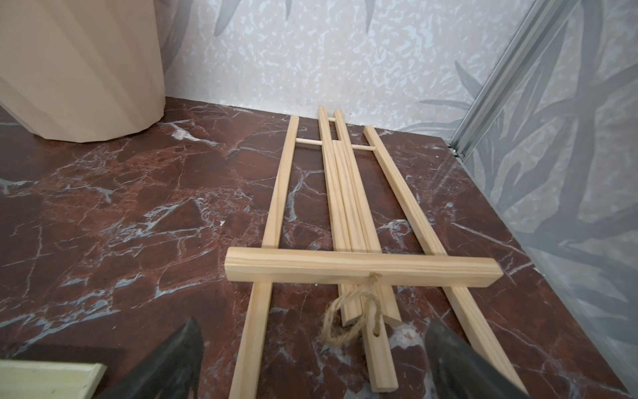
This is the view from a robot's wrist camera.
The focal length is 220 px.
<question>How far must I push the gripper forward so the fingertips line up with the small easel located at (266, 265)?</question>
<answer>6.4 centimeters</answer>
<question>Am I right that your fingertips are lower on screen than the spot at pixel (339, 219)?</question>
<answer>yes</answer>
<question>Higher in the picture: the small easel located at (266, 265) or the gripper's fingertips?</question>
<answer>the small easel located at (266, 265)</answer>
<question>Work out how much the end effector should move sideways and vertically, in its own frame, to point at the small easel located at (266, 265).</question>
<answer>left: 3.4 centimeters and down: 2.4 centimeters</answer>
